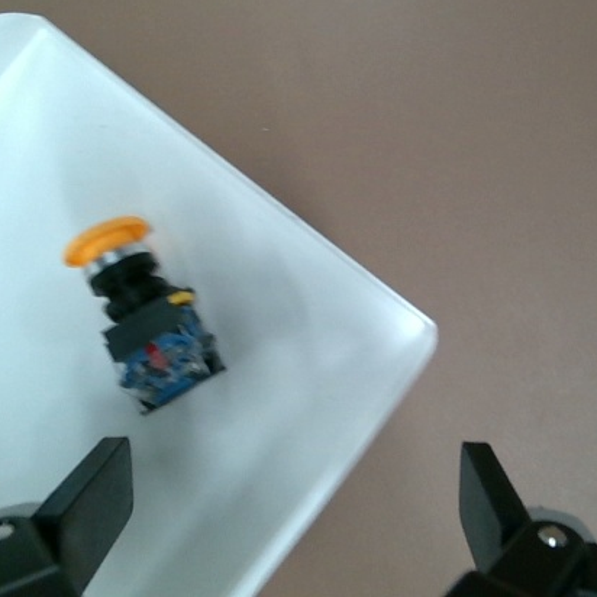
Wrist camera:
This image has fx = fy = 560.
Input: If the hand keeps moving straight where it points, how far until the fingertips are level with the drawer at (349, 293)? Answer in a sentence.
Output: It's 97 mm.
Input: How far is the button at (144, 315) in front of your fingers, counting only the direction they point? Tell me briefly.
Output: 76 mm or so.
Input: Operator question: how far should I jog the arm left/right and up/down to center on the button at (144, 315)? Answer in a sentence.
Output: Shift 70 mm left and 24 mm up.
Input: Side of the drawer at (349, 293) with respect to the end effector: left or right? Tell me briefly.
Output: Going by the photo, right.
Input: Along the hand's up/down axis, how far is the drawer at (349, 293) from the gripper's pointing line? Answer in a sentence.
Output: That's 30 mm up, gripper frame.
